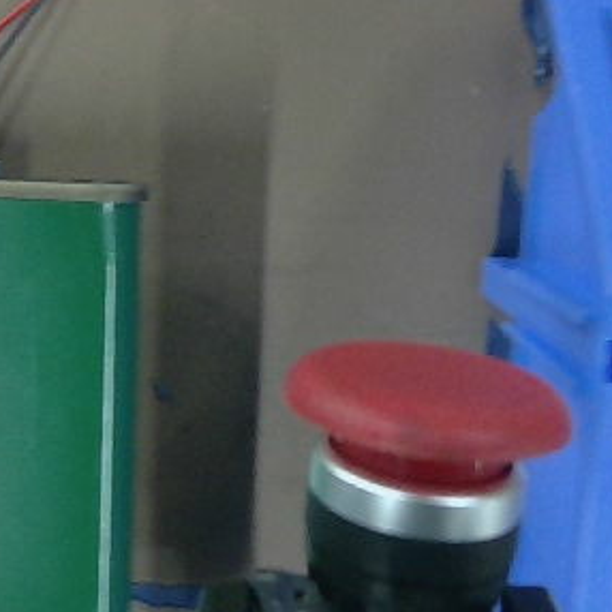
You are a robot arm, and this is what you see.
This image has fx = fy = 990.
the red-capped button at pixel (422, 416) measured width:
36 mm
distance from camera to the red-capped button at pixel (422, 416):
128 mm
